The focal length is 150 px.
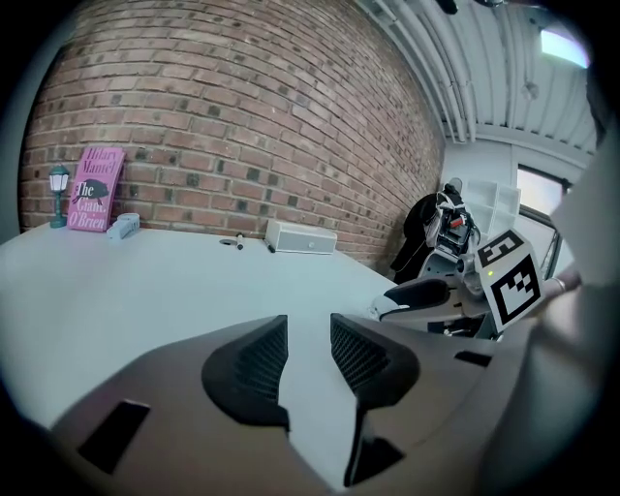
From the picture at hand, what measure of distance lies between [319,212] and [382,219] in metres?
0.596

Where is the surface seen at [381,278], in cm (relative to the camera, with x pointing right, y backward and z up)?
(24.9, -46.6, -11.2)

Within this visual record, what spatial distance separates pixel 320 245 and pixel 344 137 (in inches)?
21.30

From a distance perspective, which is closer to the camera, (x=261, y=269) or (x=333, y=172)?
(x=261, y=269)

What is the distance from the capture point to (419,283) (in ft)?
0.602

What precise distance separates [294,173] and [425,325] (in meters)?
0.591

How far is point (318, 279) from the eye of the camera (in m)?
0.354

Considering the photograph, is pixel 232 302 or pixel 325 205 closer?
pixel 232 302

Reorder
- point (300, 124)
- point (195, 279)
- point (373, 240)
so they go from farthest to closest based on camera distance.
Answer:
point (373, 240)
point (300, 124)
point (195, 279)

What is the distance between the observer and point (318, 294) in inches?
11.52

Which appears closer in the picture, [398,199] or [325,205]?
[325,205]

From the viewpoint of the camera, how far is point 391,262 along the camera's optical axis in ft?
4.589

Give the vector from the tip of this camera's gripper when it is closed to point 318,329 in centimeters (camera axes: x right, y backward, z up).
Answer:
(0.6, -8.9, -7.1)

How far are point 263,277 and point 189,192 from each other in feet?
1.230

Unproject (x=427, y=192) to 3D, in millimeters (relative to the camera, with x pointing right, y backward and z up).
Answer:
(1475, -1461, 668)

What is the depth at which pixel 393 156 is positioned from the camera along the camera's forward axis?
852 mm

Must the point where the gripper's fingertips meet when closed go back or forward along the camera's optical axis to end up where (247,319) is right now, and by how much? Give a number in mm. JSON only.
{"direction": "forward", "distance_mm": 73}

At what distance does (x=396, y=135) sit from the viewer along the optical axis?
0.798 metres

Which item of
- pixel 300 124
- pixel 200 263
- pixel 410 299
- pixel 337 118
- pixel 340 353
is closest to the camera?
pixel 340 353

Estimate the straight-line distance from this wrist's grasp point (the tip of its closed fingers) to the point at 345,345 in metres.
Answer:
0.034

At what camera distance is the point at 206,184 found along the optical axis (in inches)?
15.50

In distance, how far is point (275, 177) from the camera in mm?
510

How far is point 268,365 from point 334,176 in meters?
0.719

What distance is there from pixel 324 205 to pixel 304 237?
0.263 meters

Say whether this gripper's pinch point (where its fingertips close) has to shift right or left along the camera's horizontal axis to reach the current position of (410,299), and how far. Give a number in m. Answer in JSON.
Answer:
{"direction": "right", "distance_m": 0.150}

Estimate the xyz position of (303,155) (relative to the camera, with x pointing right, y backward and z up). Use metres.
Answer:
(-0.020, -0.533, 0.365)

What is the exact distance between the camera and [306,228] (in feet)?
1.911
